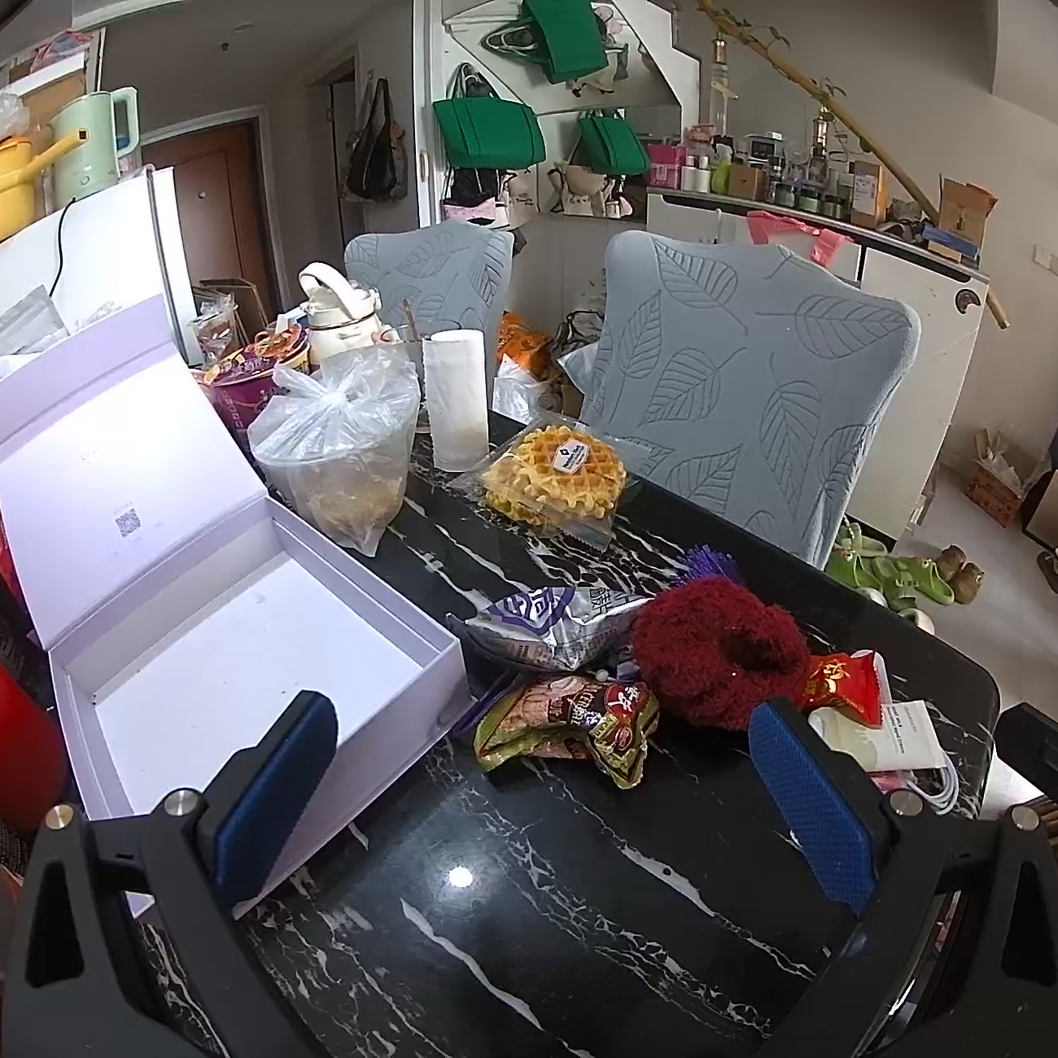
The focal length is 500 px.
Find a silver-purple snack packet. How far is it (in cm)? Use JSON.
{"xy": [547, 630], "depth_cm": 27.4}
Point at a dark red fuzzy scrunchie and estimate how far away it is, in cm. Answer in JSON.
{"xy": [714, 652], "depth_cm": 21.9}
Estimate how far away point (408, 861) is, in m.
0.209
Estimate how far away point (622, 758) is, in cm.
20.9
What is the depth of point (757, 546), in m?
0.387
